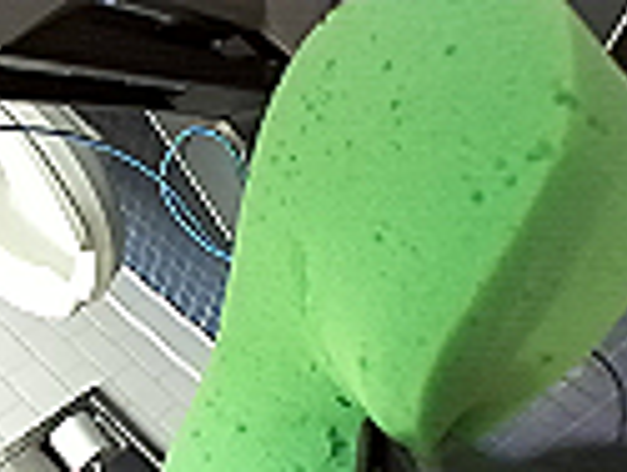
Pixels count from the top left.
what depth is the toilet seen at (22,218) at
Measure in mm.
882
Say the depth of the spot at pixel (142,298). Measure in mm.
1318
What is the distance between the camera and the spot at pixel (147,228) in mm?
1188
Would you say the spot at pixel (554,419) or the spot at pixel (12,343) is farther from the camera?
spot at pixel (12,343)
